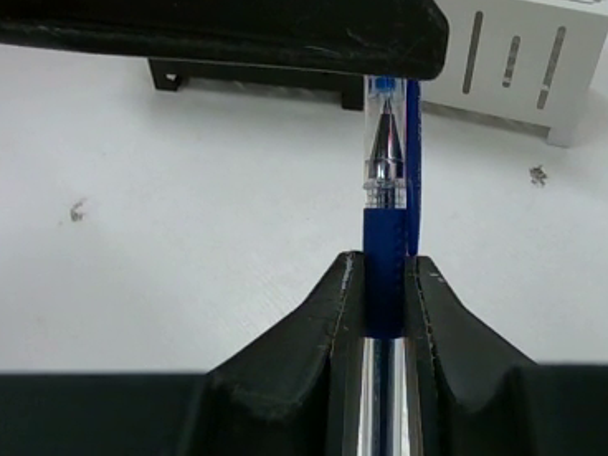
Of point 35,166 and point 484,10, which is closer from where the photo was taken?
point 484,10

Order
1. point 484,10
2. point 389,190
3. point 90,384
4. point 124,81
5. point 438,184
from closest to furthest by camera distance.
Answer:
point 90,384
point 389,190
point 484,10
point 438,184
point 124,81

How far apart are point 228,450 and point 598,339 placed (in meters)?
0.418

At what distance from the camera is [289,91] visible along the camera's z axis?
1.917ft

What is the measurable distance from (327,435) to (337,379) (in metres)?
0.011

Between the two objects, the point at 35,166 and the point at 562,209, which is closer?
the point at 562,209

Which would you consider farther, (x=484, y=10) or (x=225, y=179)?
(x=225, y=179)

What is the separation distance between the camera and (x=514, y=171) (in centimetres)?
51.1

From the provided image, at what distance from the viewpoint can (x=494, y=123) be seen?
21.58 inches

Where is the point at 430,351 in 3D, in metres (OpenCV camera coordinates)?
(0.017, 0.017, 0.089)

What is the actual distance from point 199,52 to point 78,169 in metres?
0.449

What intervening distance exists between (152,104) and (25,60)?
0.145 metres

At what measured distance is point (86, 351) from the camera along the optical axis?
430 millimetres

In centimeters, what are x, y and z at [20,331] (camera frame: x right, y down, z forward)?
(-17.8, 6.4, 44.1)

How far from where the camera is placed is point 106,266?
470 mm

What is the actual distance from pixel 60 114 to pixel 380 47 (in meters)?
0.510

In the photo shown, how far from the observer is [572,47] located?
0.452 metres

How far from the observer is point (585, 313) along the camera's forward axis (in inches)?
16.74

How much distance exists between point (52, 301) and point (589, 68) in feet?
1.356

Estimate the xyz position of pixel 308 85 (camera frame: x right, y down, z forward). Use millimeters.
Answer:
(4, -123, 557)

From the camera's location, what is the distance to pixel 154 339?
1.417 ft

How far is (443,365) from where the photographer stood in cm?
8.1

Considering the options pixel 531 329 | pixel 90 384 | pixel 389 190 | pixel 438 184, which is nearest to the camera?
pixel 90 384
